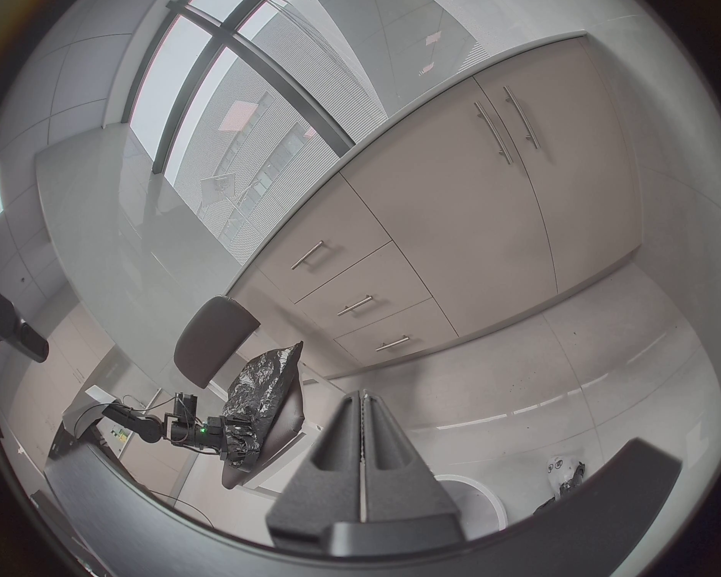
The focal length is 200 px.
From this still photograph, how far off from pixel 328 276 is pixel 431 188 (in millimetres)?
398

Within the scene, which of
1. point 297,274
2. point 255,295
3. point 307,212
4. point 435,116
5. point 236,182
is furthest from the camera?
point 236,182

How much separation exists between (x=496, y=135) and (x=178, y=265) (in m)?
1.70

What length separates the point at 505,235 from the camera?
43.7 cm

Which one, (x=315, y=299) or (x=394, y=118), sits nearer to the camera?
(x=394, y=118)

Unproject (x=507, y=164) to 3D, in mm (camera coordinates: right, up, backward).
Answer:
(330, 277, -339)

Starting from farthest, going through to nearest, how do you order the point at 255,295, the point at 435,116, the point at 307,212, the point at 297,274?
the point at 255,295
the point at 297,274
the point at 307,212
the point at 435,116

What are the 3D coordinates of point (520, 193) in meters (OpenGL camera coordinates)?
(0.382, 0.226, -0.365)

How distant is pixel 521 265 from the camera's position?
469mm

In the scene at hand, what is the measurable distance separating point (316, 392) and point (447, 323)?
0.95 meters

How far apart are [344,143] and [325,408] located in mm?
1329

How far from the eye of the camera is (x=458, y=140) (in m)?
0.34

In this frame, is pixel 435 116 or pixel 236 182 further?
pixel 236 182

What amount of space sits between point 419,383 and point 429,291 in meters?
0.43

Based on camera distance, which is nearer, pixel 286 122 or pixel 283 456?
pixel 283 456

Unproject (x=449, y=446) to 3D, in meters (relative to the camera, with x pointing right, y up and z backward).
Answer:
(0.288, -0.506, -0.499)

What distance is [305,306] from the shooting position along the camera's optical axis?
74.8 centimetres

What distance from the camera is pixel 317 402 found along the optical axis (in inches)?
42.94

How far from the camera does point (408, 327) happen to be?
699 mm

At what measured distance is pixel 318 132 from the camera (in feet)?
2.35

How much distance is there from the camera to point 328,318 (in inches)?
29.90

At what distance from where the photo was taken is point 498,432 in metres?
0.43

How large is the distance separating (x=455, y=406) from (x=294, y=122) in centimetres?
132.9
